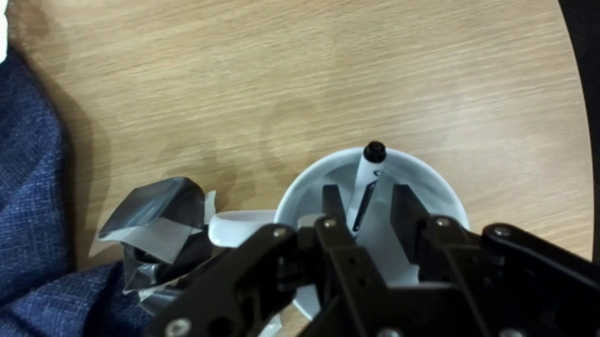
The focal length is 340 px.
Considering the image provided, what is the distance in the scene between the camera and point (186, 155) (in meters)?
0.247

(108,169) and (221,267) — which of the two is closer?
(221,267)

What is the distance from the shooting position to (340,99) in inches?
9.65

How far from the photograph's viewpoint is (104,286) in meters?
0.219

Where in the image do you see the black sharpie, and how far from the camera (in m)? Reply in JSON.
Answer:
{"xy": [363, 187], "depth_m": 0.164}

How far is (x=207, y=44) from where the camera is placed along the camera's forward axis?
0.247 m

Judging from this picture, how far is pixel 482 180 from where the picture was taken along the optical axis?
0.244m

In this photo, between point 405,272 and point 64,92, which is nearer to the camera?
point 405,272

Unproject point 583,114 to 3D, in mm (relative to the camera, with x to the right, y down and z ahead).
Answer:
(198, -39, 243)

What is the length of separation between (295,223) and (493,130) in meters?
0.162

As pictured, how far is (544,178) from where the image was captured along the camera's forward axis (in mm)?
244

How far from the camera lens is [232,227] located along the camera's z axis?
0.171m

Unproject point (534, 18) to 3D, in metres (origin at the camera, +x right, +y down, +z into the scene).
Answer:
(0.163, -0.107, 0.243)

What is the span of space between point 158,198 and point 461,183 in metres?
0.202

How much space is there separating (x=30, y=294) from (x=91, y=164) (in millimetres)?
90

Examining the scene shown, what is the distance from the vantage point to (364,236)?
0.748 ft

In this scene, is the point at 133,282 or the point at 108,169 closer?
the point at 133,282

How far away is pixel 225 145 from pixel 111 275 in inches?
4.48
